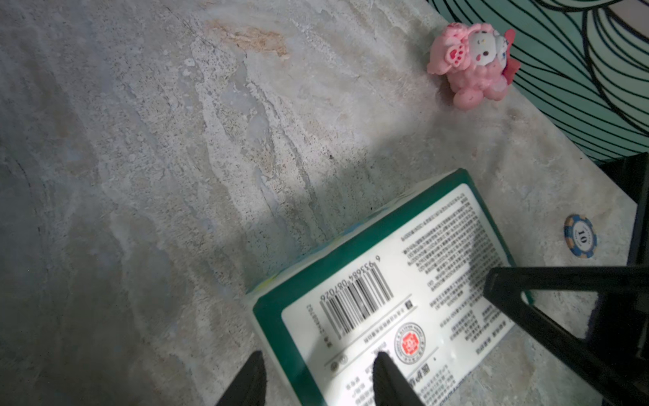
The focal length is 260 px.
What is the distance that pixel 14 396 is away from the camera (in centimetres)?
11.6

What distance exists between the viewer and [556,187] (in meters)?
0.266

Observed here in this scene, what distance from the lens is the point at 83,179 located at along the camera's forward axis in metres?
0.143

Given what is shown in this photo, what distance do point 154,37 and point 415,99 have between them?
0.199 meters

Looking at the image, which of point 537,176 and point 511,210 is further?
point 537,176

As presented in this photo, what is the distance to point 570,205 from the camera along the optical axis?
0.267 metres

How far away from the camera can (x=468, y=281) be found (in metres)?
0.145

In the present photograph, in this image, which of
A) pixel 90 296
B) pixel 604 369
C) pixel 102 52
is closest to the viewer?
pixel 604 369

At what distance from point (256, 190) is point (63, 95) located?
0.392 feet

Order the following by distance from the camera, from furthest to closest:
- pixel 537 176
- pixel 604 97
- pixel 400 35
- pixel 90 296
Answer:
pixel 604 97, pixel 537 176, pixel 400 35, pixel 90 296

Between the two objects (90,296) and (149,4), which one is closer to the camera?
(90,296)

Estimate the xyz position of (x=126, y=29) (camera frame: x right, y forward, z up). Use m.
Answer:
(-0.126, 0.165, 0.103)

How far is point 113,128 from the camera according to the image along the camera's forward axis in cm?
15.2

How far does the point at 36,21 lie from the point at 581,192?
18.33 inches

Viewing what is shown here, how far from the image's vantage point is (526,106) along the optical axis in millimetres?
276

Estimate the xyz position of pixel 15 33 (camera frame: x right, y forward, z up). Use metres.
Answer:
(-0.177, 0.147, 0.091)

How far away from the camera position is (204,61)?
0.177 m

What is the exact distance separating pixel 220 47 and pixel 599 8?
1.117ft

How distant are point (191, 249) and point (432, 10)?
0.958ft

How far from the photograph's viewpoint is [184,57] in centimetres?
17.3

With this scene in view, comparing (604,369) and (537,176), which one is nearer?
(604,369)

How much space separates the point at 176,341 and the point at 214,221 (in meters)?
0.066

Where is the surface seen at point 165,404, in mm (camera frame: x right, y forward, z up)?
(-87, 133, -102)
